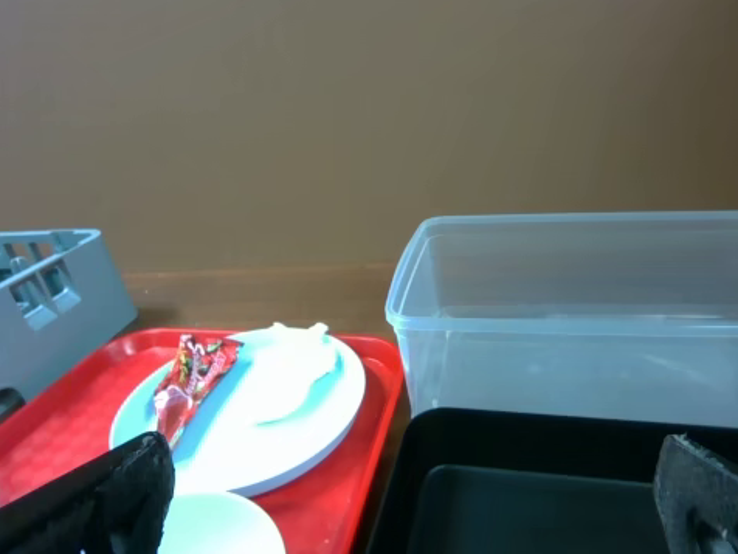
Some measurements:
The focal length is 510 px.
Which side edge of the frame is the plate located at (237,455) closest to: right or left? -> Left
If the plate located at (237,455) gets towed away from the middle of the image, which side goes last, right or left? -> Right
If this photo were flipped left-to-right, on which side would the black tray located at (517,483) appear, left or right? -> Left
